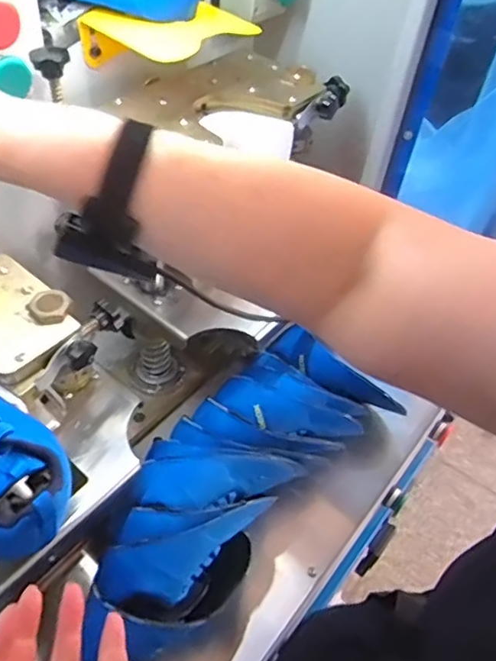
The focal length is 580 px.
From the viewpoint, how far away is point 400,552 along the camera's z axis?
5.019ft

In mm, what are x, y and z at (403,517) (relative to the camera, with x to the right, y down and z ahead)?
(416, 499, 1580)

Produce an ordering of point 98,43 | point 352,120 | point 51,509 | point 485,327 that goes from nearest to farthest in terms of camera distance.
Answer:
point 485,327, point 51,509, point 98,43, point 352,120

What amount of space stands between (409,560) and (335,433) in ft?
3.250

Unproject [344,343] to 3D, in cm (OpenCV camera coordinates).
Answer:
(5.9, 0.8, 35.6)

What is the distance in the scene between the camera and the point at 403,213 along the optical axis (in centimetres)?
33.6

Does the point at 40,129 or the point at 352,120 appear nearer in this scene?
the point at 40,129

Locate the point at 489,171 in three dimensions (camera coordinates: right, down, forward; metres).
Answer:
(0.305, -0.202, 0.718)

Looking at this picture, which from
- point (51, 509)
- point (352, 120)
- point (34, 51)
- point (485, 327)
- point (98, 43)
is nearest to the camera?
point (485, 327)

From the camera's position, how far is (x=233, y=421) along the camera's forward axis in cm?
64.7

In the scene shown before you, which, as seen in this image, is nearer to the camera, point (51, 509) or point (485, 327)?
point (485, 327)

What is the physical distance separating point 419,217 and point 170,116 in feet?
1.146

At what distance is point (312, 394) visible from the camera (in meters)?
0.671

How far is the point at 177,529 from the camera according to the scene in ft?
1.812

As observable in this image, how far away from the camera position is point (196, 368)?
0.801 meters

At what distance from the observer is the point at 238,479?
2.021 ft

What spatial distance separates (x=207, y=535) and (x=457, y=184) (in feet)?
1.791

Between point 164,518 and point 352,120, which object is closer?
point 164,518

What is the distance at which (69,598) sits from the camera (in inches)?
14.94

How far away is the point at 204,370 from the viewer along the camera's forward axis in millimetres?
791

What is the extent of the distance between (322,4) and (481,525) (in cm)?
136.7

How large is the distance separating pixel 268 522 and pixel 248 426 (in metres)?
0.160

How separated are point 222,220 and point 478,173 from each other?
52.5cm
